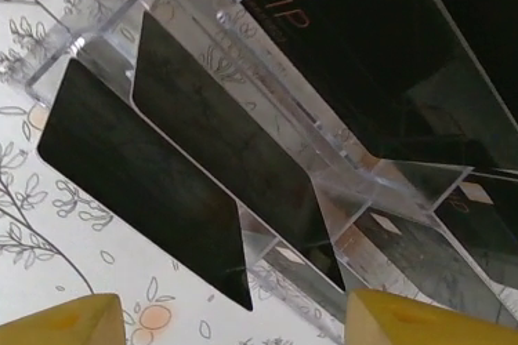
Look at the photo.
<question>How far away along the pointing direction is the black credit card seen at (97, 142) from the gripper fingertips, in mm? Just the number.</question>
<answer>67</answer>
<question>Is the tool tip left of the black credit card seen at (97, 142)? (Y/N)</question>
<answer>N</answer>
